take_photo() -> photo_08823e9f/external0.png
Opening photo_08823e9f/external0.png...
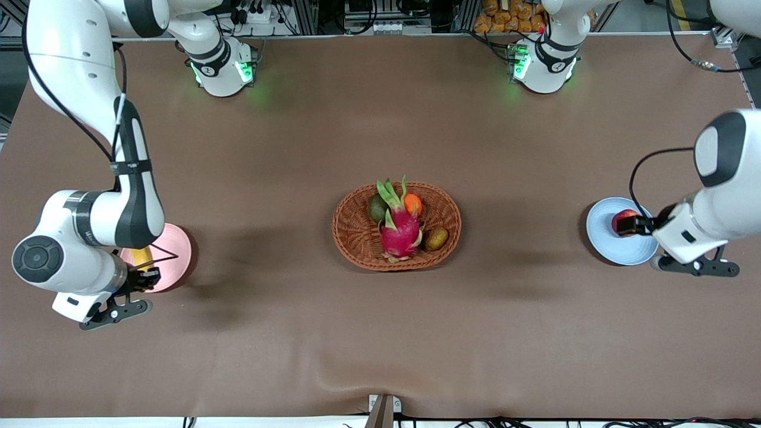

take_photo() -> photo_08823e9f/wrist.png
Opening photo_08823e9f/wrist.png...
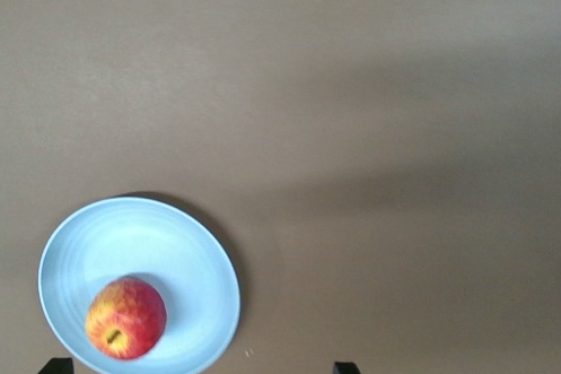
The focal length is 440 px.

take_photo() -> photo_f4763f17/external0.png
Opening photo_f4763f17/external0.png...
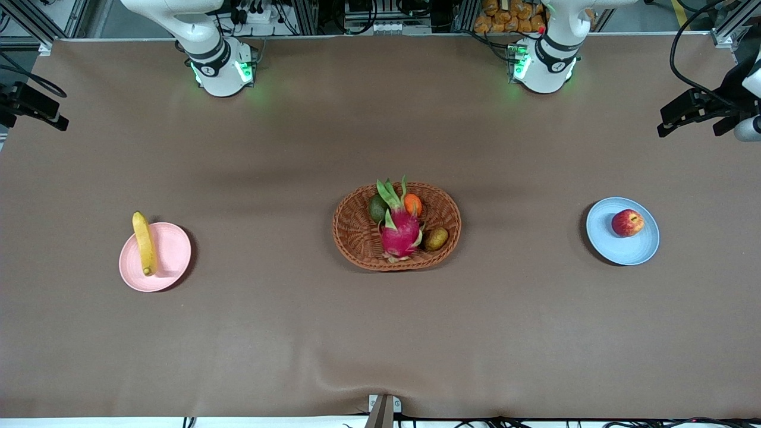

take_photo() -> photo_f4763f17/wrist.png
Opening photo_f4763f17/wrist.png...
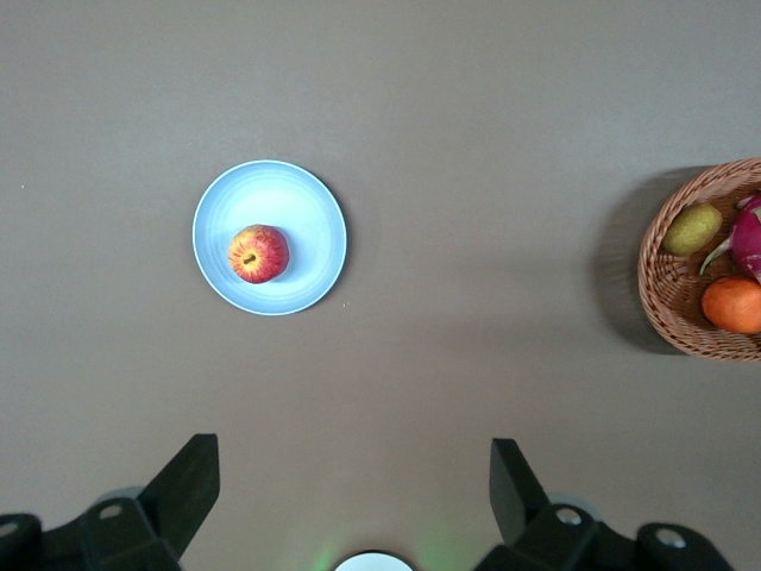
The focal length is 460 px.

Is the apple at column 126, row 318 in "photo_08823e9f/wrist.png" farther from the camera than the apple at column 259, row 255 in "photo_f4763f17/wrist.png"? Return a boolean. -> False
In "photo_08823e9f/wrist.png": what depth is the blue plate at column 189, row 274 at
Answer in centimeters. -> 43.5 cm.
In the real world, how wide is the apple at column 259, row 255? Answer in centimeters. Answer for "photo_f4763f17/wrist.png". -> 6.9 cm.
